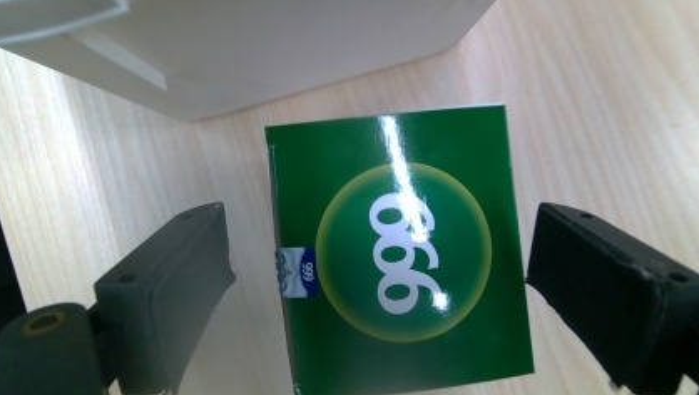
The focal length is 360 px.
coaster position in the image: Not in this picture
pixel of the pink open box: Not in the image
pixel x=206, y=193 depth (from camera): 0.186 meters
the green box at x=398, y=255 depth estimate: 0.112 meters
